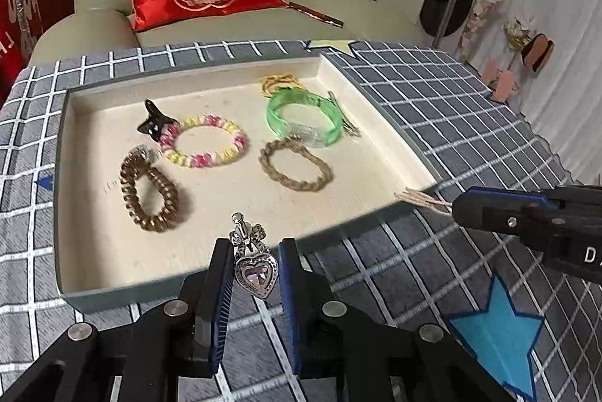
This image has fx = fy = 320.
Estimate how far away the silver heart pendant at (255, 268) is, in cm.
13.5
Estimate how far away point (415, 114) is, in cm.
35.5
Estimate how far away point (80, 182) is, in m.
0.228
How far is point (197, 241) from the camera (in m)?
0.210
